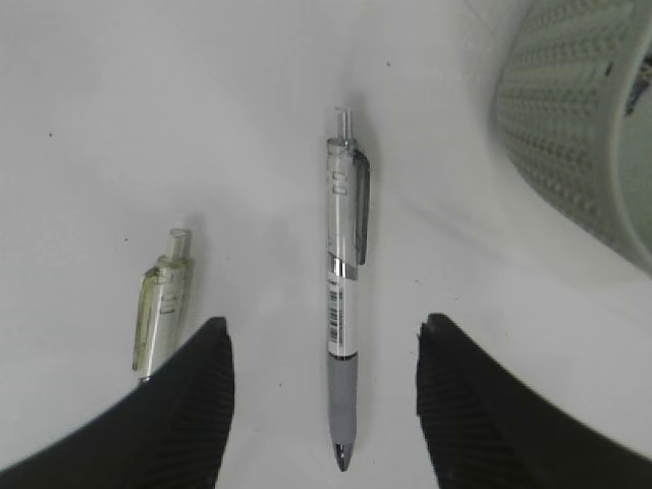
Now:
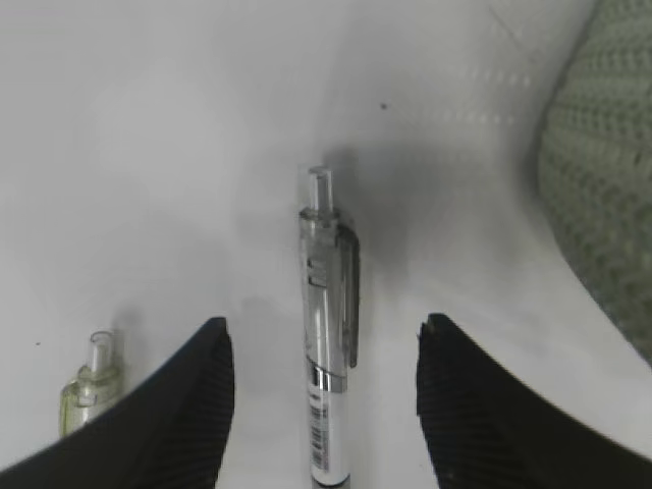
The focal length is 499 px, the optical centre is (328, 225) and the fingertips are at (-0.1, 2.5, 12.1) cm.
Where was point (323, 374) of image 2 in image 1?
[339, 263]
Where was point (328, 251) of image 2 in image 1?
[348, 167]
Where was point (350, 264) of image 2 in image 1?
[363, 180]
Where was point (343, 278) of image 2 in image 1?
[358, 191]
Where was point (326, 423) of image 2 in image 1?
[341, 304]
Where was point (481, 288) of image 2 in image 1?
[458, 203]
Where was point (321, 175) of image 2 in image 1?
[343, 111]
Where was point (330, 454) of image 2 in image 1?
[344, 331]
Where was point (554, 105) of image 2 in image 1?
[508, 68]
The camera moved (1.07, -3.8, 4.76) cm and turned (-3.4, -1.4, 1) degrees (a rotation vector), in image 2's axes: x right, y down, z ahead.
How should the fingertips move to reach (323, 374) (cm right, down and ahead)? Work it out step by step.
In image 1: (339, 263)
Lens distortion: small
With the camera's turn undone = (339, 263) rotated by (3.4, 1.4, -1) degrees = (352, 233)
Shift in y = 233 - 374 = -141 px
Pixels from centre = 233 - 225 = 8 px
Depth = (focal length * move down - pixels from centre * move ahead) / shift = (499 * (-3.8) - 8 * 4.76) / (-141) = (-1896.2 - 38.08) / (-141) = -1934.28 / (-141) = 13.7 cm
Right of the camera = (x - centre x) * depth / focal length = (323 - 328) * 13.7 / 499 = -0.1 cm
Down from the camera = (y - centre y) * depth / focal length = (374 - 225) * 13.7 / 499 = 4.1 cm
From the fingertips = (right, down, depth) - fingertips = (-0.1, 4.1, 13.7) - (-0.1, 2.5, 12.1) = (0.0, 1.6, 1.6) cm
If I closed now, would that point be between the fingertips? no
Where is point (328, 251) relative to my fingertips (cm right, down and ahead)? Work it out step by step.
In image 1: (348, 167)
Lens distortion: small
With the camera's turn undone = (348, 167) rotated by (3.4, 1.4, -1) degrees = (359, 136)
Shift in y = 136 - 251 = -115 px
Pixels from centre = 136 - 225 = -89 px
Depth = (focal length * move down - pixels from centre * move ahead) / shift = (499 * (-3.8) - (-89) * 4.76) / (-115) = (-1896.2 - (-423.64)) / (-115) = -1472.56 / (-115) = 12.8 cm
Right of the camera = (x - centre x) * depth / focal length = (328 - 328) * 12.8 / 499 = 0.0 cm
Down from the camera = (y - centre y) * depth / focal length = (251 - 225) * 12.8 / 499 = 0.7 cm
From the fingertips = (right, down, depth) - fingertips = (0.0, 0.7, 12.8) - (-0.1, 2.5, 12.1) = (0.1, -1.8, 0.7) cm
If I closed now, would that point be between the fingertips? maybe
